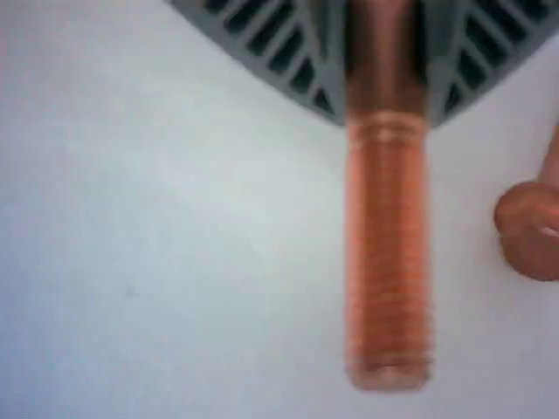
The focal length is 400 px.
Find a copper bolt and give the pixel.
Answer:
(386, 263)

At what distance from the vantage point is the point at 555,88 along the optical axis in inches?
4.75
